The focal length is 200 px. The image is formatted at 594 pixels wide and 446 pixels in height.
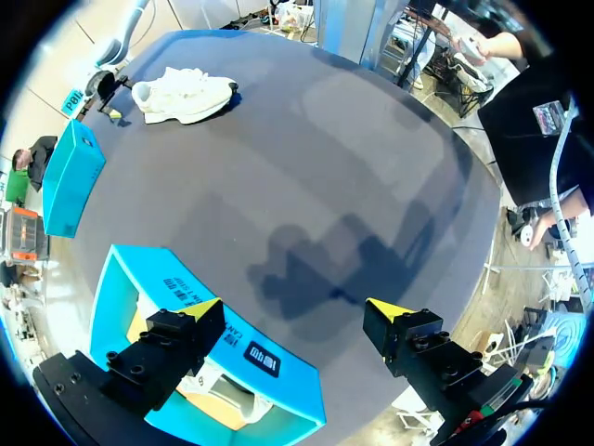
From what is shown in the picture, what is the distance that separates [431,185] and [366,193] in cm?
15.9

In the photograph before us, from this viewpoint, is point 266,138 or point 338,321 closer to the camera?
point 338,321

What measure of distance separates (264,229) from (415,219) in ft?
0.918

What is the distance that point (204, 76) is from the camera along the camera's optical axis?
0.981ft

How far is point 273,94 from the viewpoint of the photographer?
36.2 centimetres

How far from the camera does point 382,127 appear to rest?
1.141ft

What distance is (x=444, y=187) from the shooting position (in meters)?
0.330

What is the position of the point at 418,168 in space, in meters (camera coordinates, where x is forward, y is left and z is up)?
(0.336, -0.254, 0.122)

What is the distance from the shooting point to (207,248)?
323mm

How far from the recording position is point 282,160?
341 millimetres

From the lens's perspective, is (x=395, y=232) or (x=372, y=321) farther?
(x=395, y=232)

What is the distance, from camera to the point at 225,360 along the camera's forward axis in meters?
0.179

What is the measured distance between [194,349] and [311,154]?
0.341 metres

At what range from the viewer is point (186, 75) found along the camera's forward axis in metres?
0.279

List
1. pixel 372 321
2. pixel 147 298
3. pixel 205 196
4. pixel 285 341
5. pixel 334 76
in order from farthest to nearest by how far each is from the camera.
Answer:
pixel 334 76 > pixel 205 196 > pixel 285 341 > pixel 147 298 > pixel 372 321

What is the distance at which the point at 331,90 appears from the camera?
361mm

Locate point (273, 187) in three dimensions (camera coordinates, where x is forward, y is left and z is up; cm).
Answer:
(33.5, 3.8, 7.0)

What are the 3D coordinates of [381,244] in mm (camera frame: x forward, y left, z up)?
(319, -151, -30)

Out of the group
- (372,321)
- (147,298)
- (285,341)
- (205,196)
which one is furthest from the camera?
(205,196)

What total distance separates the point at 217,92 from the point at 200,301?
1.284ft

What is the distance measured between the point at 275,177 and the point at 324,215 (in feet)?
0.357

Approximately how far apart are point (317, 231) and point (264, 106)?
286mm
